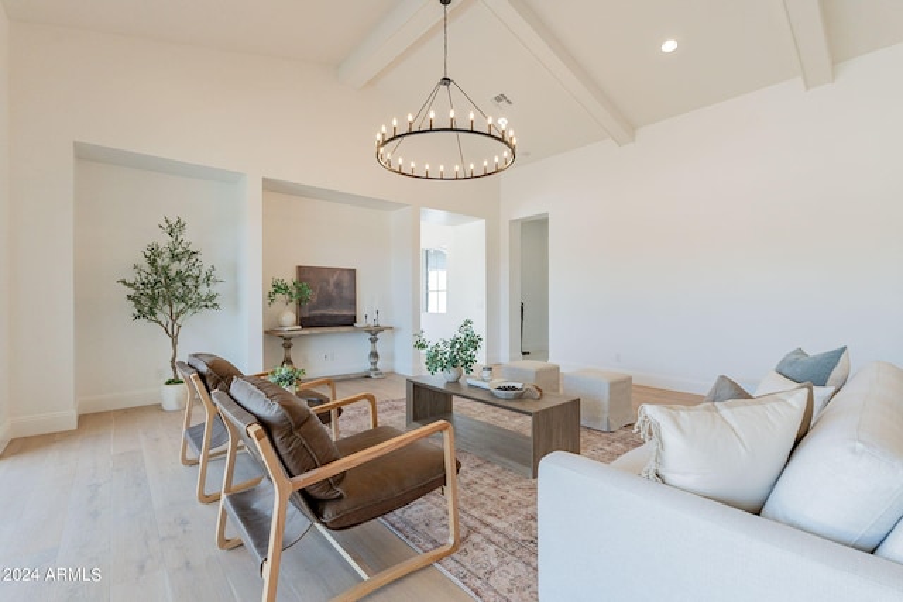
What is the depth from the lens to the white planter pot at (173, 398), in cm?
441.4
